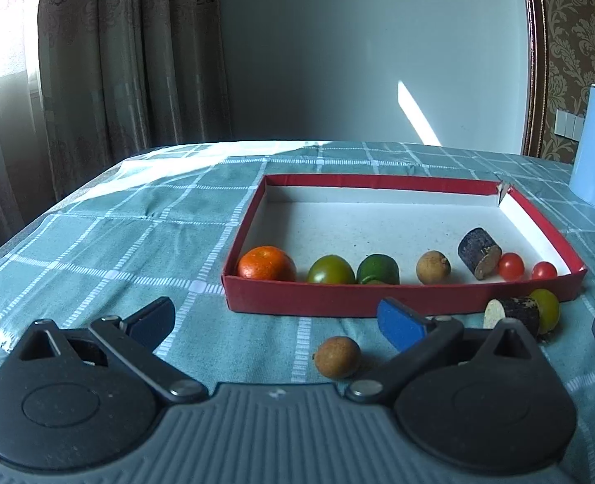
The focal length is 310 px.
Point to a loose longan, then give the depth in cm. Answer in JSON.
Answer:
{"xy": [337, 357], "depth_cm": 16.0}

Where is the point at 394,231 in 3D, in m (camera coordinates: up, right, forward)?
(0.010, 0.100, 0.304)

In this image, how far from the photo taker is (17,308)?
191 millimetres

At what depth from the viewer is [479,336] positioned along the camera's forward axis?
87 mm

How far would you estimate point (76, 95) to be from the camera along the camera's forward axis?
630 mm

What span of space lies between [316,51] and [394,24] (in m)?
0.324

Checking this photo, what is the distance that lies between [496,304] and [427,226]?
14.8 cm

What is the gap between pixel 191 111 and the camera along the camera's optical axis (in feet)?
3.563

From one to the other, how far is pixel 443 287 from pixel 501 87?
1.074 meters

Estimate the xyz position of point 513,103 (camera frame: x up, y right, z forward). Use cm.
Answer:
(48.2, 79.9, 83.2)

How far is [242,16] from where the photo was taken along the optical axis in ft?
3.335

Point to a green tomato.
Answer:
(547, 315)

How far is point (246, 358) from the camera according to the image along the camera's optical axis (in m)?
0.181

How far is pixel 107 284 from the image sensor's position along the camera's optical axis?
0.235 m

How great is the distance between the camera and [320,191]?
356 mm

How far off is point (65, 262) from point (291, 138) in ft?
3.620

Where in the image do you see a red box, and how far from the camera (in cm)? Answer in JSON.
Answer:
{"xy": [310, 300], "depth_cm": 20.1}

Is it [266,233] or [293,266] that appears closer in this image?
[293,266]

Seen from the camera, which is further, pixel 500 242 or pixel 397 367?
pixel 500 242

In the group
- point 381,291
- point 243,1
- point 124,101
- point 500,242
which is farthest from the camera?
point 243,1
